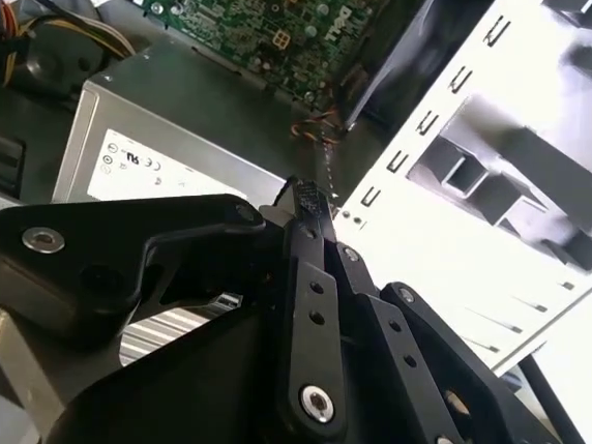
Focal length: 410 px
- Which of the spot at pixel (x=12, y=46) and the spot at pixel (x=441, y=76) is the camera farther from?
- the spot at pixel (x=12, y=46)
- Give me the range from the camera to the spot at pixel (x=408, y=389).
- 7.3 cm
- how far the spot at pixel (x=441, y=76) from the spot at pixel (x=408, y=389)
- 14.4 cm
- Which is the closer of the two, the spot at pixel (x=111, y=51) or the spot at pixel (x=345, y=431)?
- the spot at pixel (x=345, y=431)
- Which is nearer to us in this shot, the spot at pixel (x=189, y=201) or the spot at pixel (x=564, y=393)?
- the spot at pixel (x=189, y=201)
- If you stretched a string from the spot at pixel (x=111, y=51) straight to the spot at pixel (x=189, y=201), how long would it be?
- 27.8 cm
